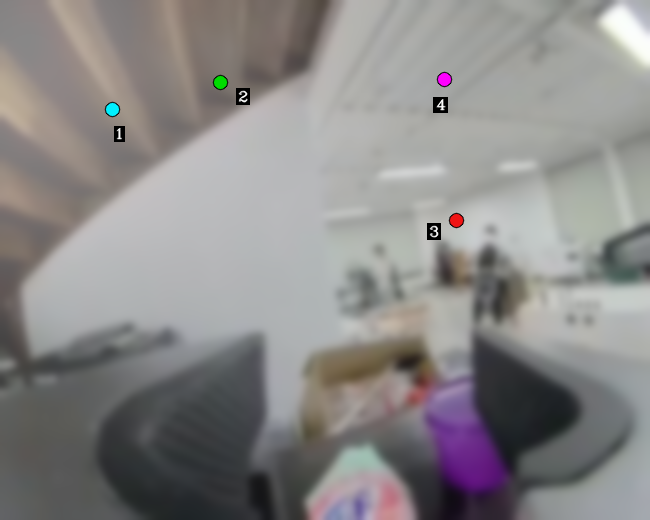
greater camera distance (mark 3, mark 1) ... mark 3
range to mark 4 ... 6.3 ft
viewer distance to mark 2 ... 4.0 ft
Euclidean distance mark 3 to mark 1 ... 21.8 ft
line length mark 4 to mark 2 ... 5.8 ft
